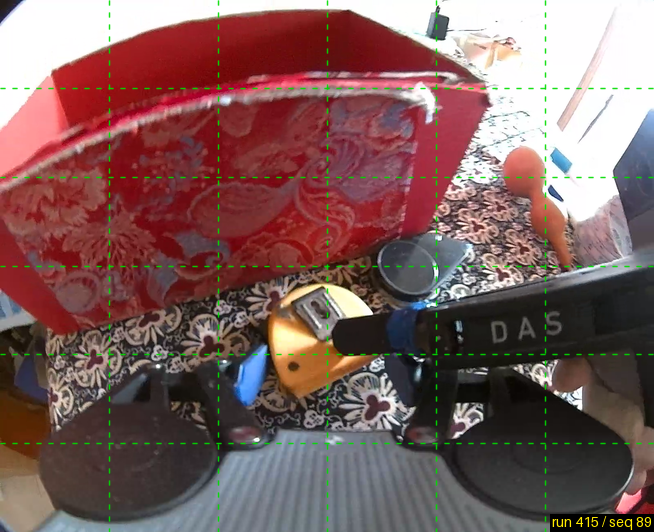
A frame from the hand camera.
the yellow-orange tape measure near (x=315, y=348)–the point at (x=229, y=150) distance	9.7 centimeters.
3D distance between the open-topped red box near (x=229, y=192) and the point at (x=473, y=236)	19.3 centimeters.
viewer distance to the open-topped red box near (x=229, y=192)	11.4 centimeters.
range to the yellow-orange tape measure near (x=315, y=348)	14.5 centimeters.
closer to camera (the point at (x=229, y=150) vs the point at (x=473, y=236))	The point at (x=229, y=150).
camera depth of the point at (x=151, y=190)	9.4 centimeters.
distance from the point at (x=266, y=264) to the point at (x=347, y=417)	9.4 centimeters.
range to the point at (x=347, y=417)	14.7 centimeters.
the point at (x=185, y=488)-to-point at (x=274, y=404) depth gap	10.8 centimeters.
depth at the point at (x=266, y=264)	16.7 centimeters.
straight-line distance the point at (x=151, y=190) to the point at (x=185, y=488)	9.7 centimeters.
